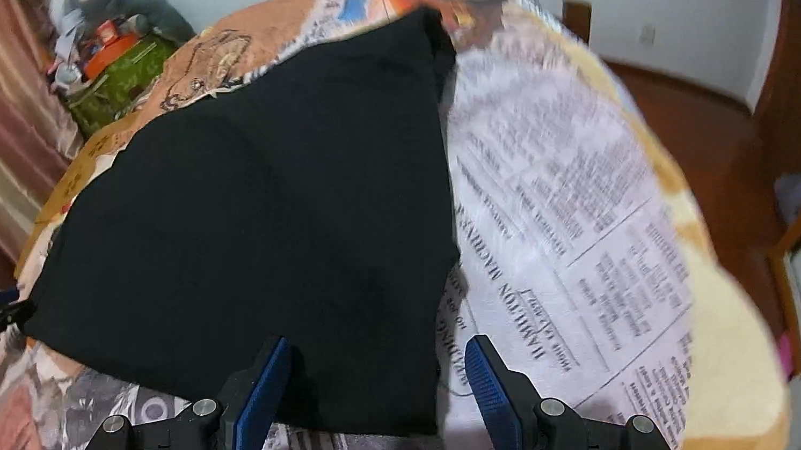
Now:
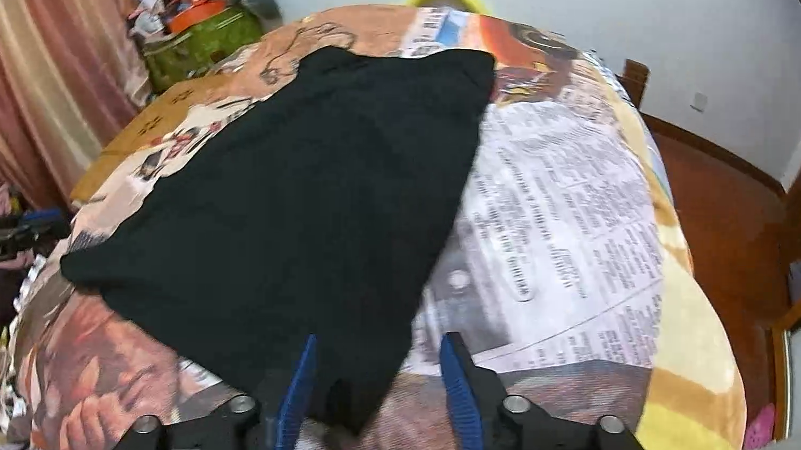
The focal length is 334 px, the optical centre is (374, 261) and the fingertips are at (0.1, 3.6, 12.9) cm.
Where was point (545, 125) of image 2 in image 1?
[477, 84]
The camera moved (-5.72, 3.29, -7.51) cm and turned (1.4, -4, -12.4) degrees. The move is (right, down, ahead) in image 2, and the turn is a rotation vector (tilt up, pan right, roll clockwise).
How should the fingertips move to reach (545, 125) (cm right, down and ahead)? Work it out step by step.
Same point in image 1: (477, 84)
Lens distortion: too large to triangulate
Depth ≈ 26.8 cm
Right of the camera ≈ 16.2 cm
Down from the camera ≈ -12.9 cm
From the fingertips = (right, down, depth) - fingertips = (16.2, -12.9, 26.8) - (0.1, 3.6, 12.9) = (16.1, -16.5, 13.9) cm
Between the fingers? no
